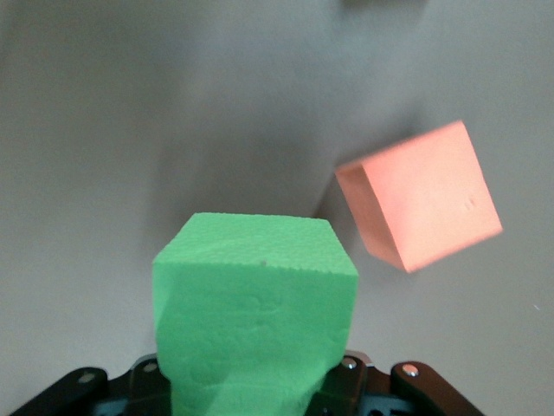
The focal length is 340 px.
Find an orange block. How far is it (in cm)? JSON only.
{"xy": [418, 197], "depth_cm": 17.7}
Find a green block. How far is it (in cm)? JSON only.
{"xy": [254, 290], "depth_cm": 9.4}
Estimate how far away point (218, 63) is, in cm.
22.0
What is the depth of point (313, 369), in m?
0.10
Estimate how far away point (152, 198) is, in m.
0.22
